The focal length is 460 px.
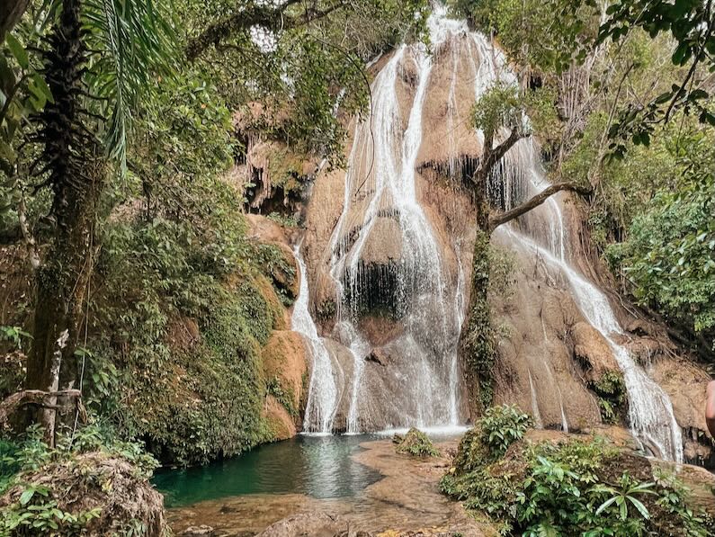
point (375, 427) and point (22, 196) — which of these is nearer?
point (22, 196)

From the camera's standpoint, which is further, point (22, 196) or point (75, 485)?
point (22, 196)

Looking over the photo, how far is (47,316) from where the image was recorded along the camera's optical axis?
3408 mm

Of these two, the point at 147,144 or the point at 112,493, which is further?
the point at 147,144

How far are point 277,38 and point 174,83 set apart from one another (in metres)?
2.56

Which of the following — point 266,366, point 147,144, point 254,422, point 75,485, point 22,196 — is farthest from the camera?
point 266,366

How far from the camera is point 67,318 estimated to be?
3430 millimetres

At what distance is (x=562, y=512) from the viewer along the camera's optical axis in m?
4.11

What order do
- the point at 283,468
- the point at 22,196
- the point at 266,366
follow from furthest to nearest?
the point at 266,366, the point at 283,468, the point at 22,196

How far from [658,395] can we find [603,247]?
22.2ft

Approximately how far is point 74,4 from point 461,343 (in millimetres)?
10672

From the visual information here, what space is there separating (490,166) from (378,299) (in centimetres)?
570

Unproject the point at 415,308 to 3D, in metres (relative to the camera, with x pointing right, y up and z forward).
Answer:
(1.84, -1.27, 14.58)

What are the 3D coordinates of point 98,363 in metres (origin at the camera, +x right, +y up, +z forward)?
(-3.11, -1.14, 5.46)

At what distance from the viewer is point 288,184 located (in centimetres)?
1778

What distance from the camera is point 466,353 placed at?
1163 centimetres

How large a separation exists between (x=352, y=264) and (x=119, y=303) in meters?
9.09

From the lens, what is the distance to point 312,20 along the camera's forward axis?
596 centimetres

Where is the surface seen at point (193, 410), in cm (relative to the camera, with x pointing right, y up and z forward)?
(-283, -246, 789)

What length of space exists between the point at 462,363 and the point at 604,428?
3568 millimetres

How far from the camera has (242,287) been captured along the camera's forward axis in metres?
11.6

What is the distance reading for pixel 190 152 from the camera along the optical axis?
521 centimetres

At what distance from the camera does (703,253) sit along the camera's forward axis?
4.03 metres
